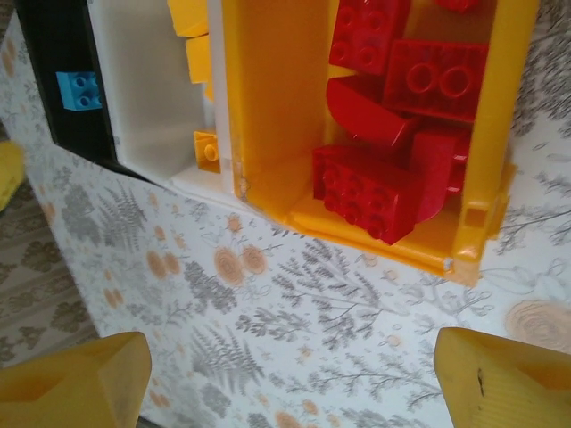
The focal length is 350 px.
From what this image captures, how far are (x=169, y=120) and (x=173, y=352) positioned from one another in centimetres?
37.0

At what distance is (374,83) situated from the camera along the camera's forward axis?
18.9 centimetres

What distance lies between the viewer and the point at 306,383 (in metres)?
0.338

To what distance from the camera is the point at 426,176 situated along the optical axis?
6.60 inches

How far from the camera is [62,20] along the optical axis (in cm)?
29.7

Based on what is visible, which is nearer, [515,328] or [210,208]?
[515,328]

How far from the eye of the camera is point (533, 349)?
2.99 inches

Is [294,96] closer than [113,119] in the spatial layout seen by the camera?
Yes

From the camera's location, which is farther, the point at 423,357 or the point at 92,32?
the point at 423,357

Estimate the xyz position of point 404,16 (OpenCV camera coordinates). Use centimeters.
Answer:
(5.7, -9.6, 16.8)

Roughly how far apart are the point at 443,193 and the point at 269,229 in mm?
162

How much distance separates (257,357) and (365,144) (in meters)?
0.269

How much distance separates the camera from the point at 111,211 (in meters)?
0.482

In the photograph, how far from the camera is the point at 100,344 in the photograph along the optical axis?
0.082m

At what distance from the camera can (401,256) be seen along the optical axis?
194 mm

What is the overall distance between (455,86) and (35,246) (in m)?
0.833

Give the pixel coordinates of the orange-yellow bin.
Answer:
[268,89]

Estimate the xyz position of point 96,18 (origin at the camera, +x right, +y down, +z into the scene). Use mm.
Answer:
(-120, -123, 216)
